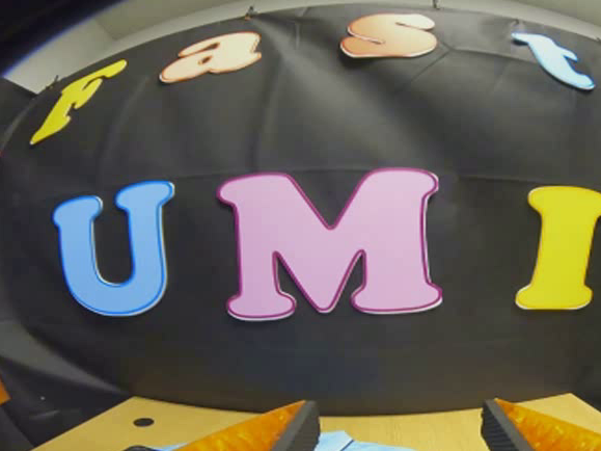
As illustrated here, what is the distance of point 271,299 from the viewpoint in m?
0.525

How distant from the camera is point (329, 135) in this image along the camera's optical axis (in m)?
0.503

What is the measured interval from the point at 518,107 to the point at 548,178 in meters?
0.167

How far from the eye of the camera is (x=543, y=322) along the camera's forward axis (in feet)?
1.447

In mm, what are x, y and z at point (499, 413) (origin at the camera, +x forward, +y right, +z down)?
(87, 79, 87)

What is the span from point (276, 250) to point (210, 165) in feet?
0.719

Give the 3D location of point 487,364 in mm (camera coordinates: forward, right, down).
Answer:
(470, 352, 298)

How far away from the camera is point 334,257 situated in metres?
0.505

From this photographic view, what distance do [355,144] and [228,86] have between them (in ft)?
0.965

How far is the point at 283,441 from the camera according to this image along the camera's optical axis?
0.089 meters

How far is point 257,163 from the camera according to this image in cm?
52.4

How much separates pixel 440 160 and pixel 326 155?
18.6cm

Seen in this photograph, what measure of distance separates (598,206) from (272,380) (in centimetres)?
77.1

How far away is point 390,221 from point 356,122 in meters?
0.203

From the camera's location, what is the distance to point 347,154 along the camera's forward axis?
499 mm

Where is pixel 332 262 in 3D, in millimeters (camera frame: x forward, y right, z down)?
(505, 52, 68)

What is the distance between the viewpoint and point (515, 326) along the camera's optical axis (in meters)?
0.454

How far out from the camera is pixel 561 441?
0.051 meters
